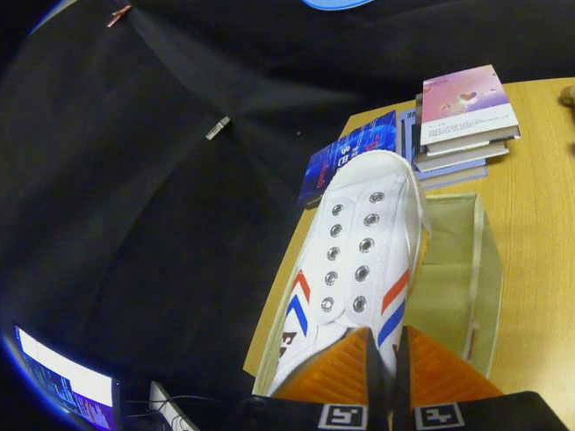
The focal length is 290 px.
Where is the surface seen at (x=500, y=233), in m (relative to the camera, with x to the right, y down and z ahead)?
(0.301, 0.032, 0.330)

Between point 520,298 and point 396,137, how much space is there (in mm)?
420

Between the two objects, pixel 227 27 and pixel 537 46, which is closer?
pixel 537 46

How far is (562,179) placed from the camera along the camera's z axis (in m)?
0.288

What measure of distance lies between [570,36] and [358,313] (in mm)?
798

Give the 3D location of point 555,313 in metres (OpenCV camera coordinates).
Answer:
(0.302, 0.144, 0.212)

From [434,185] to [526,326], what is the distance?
314mm

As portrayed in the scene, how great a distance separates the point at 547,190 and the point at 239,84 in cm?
97.8

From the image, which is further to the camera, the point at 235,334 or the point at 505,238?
the point at 235,334

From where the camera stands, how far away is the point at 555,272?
0.783 ft

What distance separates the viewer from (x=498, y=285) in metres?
0.264

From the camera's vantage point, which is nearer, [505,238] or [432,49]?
[505,238]

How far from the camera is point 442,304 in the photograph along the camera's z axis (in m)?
0.326

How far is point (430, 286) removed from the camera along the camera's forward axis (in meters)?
0.353

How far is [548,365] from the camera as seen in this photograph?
0.182 m

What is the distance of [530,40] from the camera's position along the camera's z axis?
369 mm

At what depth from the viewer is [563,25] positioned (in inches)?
10.73

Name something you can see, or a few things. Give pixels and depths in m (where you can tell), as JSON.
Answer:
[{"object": "clear storage box", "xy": [476, 274]}, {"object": "white shoe", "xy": [357, 256], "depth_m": 0.153}]
